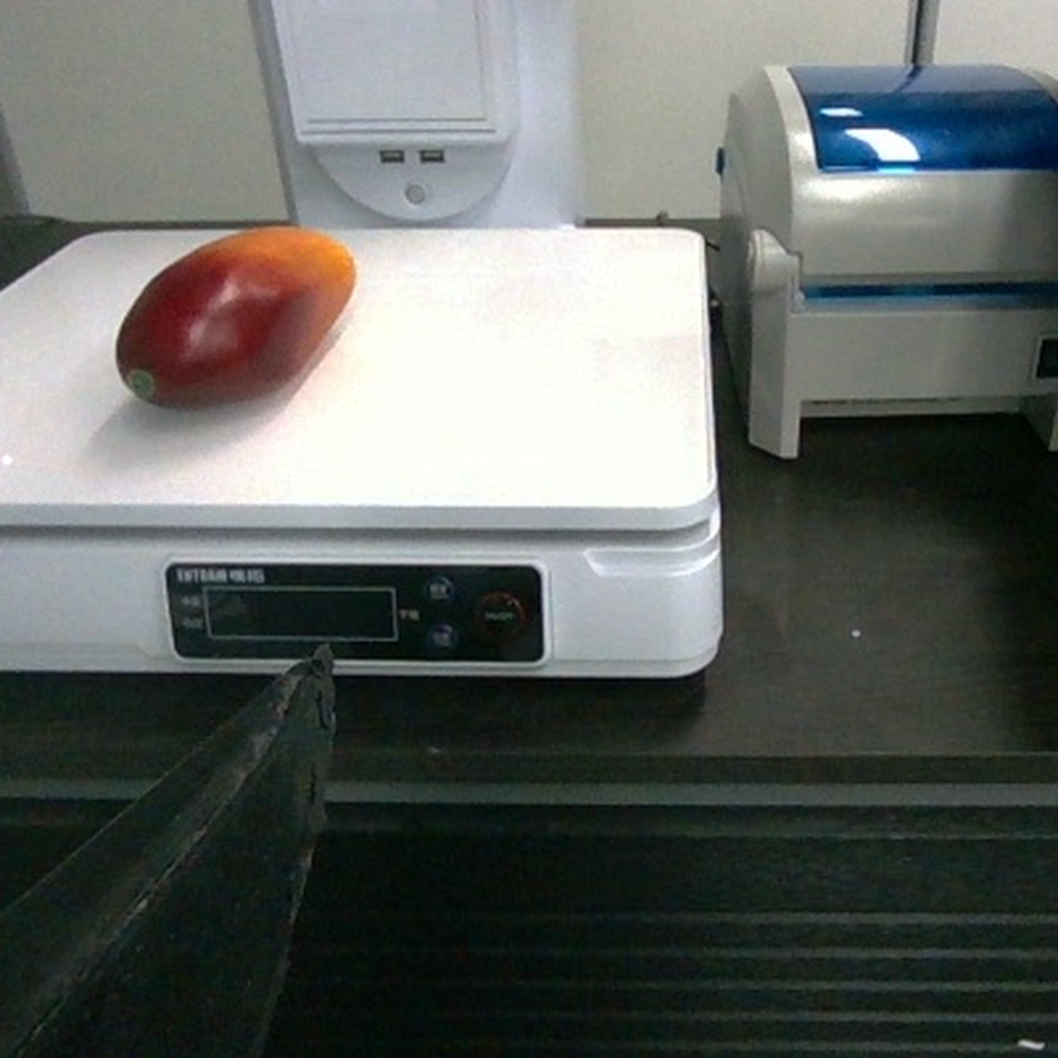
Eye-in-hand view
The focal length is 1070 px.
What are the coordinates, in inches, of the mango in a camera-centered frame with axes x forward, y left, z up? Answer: [15.3, 6.1, 2.0]
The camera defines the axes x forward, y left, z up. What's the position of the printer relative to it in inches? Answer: [19.6, -5.1, 3.5]
